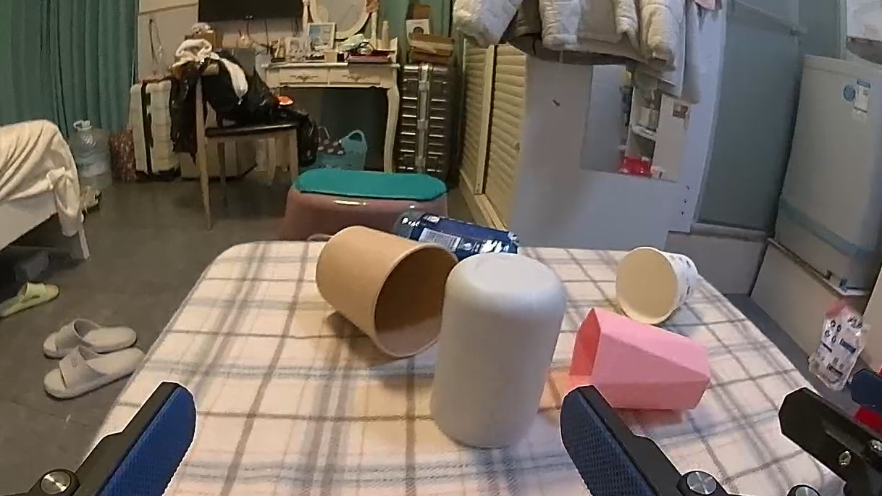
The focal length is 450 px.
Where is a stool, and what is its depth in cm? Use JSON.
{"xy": [326, 201], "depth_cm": 83.3}
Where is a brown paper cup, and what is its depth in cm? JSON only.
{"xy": [383, 279], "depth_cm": 29.2}
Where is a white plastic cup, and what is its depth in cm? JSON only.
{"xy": [656, 283], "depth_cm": 35.3}
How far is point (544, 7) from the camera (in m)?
0.894
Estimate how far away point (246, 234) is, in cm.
187.2
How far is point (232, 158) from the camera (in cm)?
250.4
